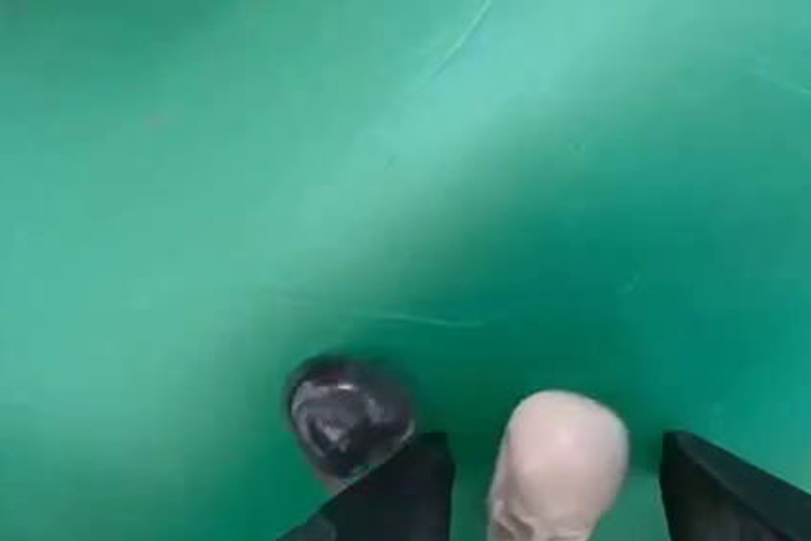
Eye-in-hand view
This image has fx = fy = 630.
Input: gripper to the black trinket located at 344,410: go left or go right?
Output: Going by the photo, left.
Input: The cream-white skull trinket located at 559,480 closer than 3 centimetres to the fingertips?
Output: Yep
